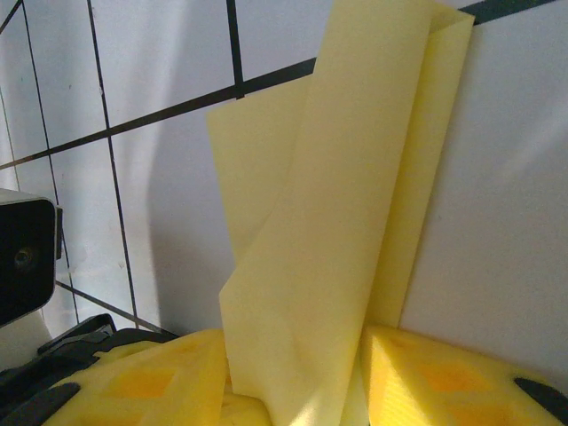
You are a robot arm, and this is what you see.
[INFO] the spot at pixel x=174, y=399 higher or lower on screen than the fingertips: lower
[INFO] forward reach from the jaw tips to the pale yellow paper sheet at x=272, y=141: 3.6 cm
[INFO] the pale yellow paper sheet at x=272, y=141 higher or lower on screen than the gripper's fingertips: higher
